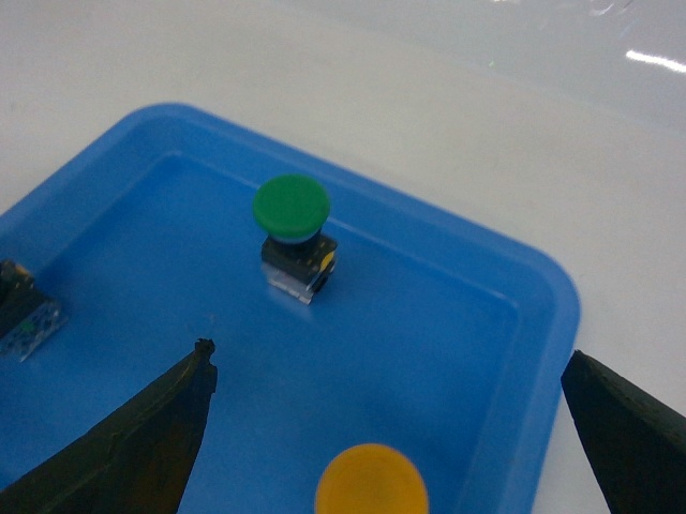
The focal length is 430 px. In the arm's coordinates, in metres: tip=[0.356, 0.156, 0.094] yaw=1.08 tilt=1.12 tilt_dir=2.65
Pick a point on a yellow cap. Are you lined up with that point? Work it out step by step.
Yellow cap: at (372, 483)
Going straight down, the gripper lands at: (361, 465)
Gap right in the image: about 0.000 m
Gap up in the image: about -0.017 m
Image right, in the arm's axes = (cos(yaw), sin(yaw)) = (cos(1.08), sin(1.08)) = (0.471, 0.882)
Image up, in the arm's axes = (-sin(yaw), cos(yaw)) = (-0.882, 0.471)
Move = gap right * image right + gap up * image up = 0.000 * (0.471, 0.882) + (-0.017) * (-0.882, 0.471) = (0.015, -0.008) m
Goal = tip + move = (0.356, 0.156) + (0.015, -0.008) = (0.371, 0.148) m
Distance to move = sqrt(0.015^2 + (-0.008)^2) = 0.017 m
Lined up (within 0.02 m)? 0.017 < 0.02, so yes
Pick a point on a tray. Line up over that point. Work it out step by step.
Tray: at (430, 322)
Going straight down, the gripper lands at: (361, 465)
Gap right in the image: about 0.041 m
Gap up in the image: about 0.082 m
Image right, in the arm's axes = (cos(yaw), sin(yaw)) = (cos(1.08), sin(1.08)) = (0.471, 0.882)
Image up, in the arm's axes = (-sin(yaw), cos(yaw)) = (-0.882, 0.471)
Move = gap right * image right + gap up * image up = 0.041 * (0.471, 0.882) + 0.082 * (-0.882, 0.471) = (-0.053, 0.075) m
Goal = tip + move = (0.356, 0.156) + (-0.053, 0.075) = (0.303, 0.231) m
Distance to move = sqrt((-0.053)^2 + 0.075^2) = 0.092 m
Lined up before moving (within 0.02 m)? 0.092 >= 0.02, so no
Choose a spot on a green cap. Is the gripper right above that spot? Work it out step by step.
Green cap: at (289, 205)
Going straight down, the gripper lands at: (361, 465)
Gap right in the image: about -0.040 m
Gap up in the image: about 0.107 m
Image right, in the arm's axes = (cos(yaw), sin(yaw)) = (cos(1.08), sin(1.08)) = (0.471, 0.882)
Image up, in the arm's axes = (-sin(yaw), cos(yaw)) = (-0.882, 0.471)
Move = gap right * image right + gap up * image up = -0.040 * (0.471, 0.882) + 0.107 * (-0.882, 0.471) = (-0.113, 0.015) m
Goal = tip + move = (0.356, 0.156) + (-0.113, 0.015) = (0.243, 0.171) m
Distance to move = sqrt((-0.113)^2 + 0.015^2) = 0.114 m
Lined up (within 0.02 m)? 0.114 >= 0.02, so no
